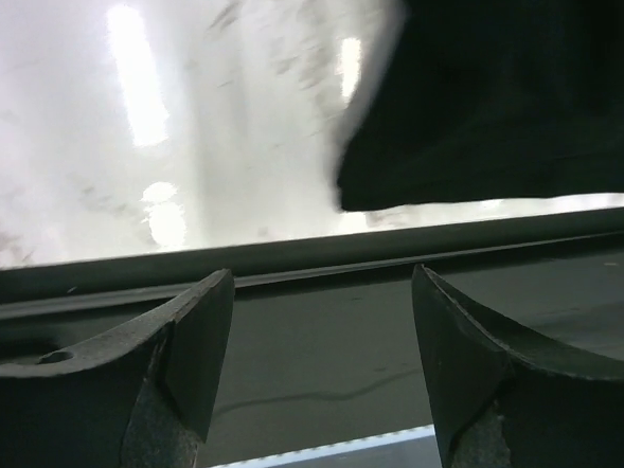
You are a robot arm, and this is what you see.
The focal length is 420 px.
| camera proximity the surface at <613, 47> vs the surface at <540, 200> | the surface at <613, 47> |
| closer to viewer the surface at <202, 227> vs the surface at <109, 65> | the surface at <109, 65> |
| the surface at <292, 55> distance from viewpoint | 17 cm |
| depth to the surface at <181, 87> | 16 cm |
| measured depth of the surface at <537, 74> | 18 cm |
